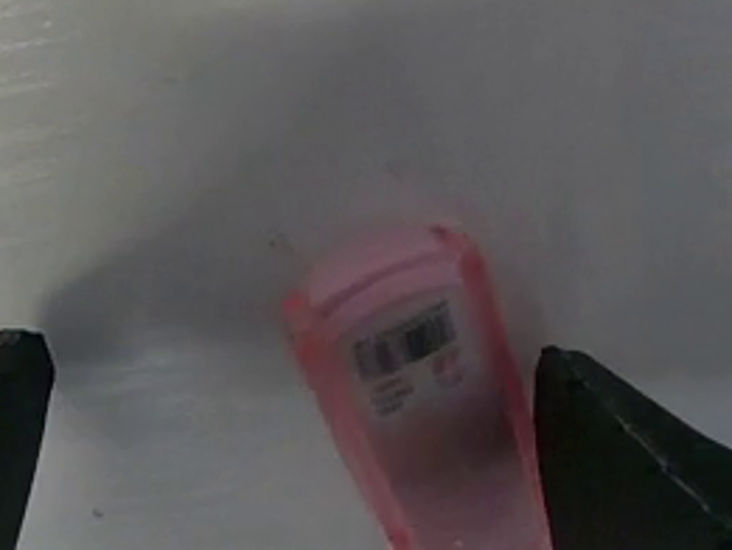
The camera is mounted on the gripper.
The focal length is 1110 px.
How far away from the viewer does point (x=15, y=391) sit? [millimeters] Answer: 140 mm
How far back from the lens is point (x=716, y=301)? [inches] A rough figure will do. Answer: 6 in
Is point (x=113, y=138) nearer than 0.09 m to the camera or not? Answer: no
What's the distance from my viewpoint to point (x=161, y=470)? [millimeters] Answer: 162 mm
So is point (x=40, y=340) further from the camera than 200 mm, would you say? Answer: no
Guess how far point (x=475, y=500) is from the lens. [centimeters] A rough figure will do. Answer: 15 cm
